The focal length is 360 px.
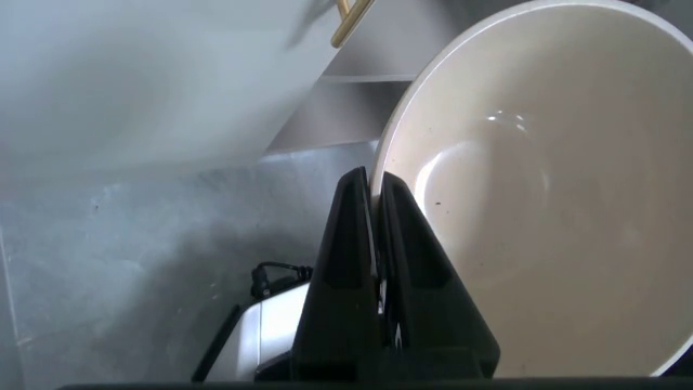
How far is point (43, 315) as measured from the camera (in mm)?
589

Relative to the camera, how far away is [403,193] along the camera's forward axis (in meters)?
0.106

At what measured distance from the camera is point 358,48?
0.485 m

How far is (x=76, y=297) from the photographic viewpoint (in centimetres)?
61.5

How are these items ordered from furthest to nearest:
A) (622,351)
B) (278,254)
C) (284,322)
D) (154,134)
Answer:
(278,254) > (284,322) > (154,134) > (622,351)

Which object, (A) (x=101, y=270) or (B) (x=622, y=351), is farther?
(A) (x=101, y=270)

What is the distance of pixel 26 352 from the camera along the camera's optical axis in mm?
572

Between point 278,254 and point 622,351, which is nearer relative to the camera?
point 622,351

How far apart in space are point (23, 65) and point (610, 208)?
373 mm

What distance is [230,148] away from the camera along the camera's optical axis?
1.884 feet

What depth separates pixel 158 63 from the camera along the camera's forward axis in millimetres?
289

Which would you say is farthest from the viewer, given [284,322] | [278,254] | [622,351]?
[278,254]

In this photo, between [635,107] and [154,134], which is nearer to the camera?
[635,107]

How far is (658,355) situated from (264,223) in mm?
731

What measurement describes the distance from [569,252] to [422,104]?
0.104 meters

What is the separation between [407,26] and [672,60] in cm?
47.3

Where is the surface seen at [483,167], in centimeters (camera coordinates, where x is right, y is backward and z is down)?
(6.8, -17.4, -1.6)

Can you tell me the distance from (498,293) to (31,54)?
328 millimetres

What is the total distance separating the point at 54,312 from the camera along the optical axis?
1.958 ft

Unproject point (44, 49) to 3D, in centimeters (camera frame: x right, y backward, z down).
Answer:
(-20.3, -23.7, -10.3)

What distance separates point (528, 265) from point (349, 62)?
0.378 metres

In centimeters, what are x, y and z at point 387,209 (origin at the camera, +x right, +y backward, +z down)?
(1.2, -10.2, 0.3)

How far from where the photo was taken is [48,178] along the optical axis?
1.562 feet
